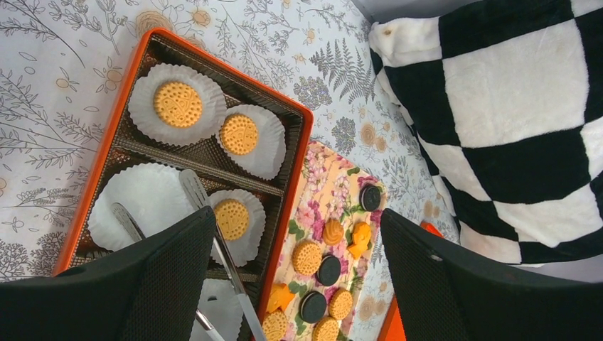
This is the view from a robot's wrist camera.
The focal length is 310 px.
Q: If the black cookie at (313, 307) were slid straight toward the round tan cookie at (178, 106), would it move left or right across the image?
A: Left.
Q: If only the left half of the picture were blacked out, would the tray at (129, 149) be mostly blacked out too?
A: Yes.
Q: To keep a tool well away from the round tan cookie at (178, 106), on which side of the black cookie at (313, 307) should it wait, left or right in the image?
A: Right.
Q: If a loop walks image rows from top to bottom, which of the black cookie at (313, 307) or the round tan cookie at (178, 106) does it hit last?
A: The black cookie.
